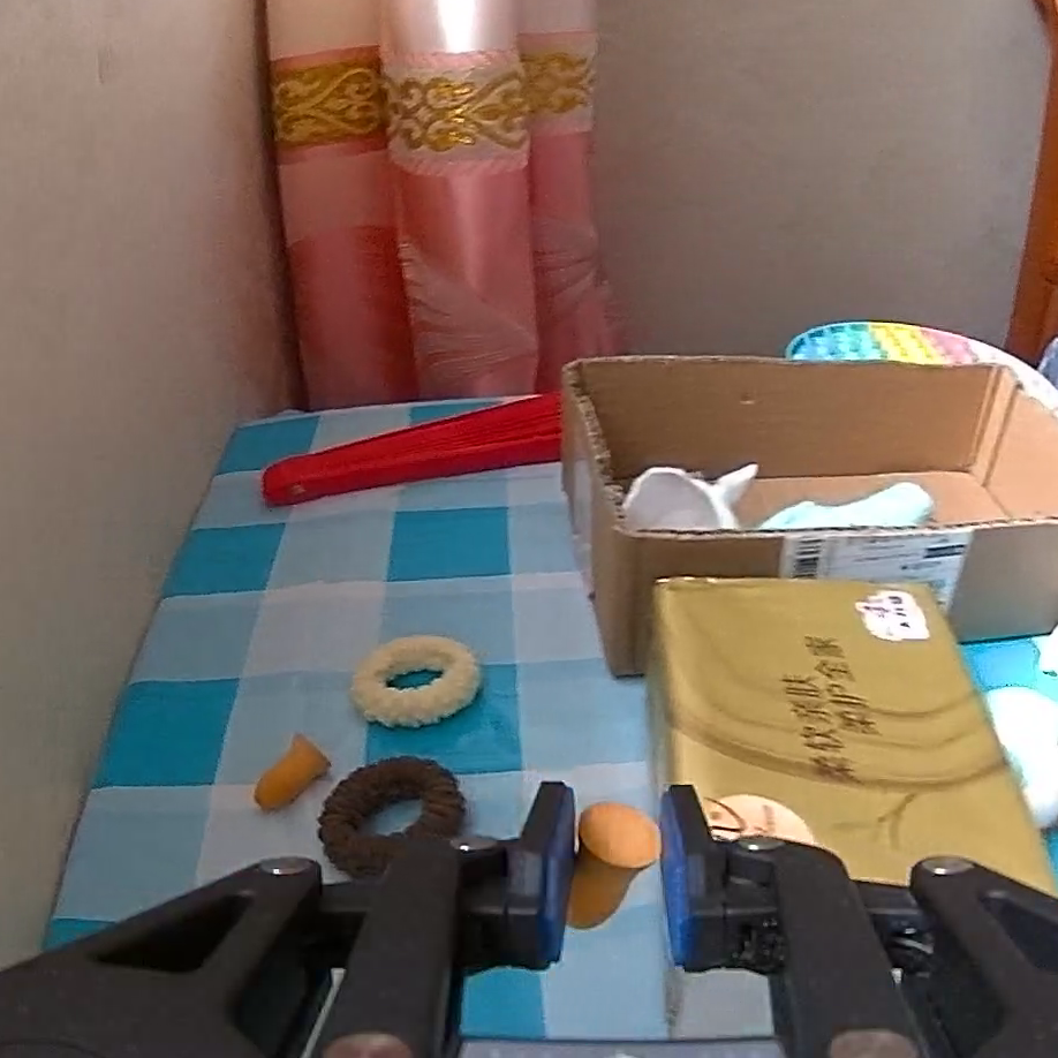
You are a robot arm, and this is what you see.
### Measure the straight-line distance from the orange foam earplug at (x=305, y=760) to the cream scrunchie at (x=459, y=677). Tell me briefly.
Best guess: 64 mm.

### In this image, is the cream scrunchie narrower than 70 mm? Return a boolean.
True

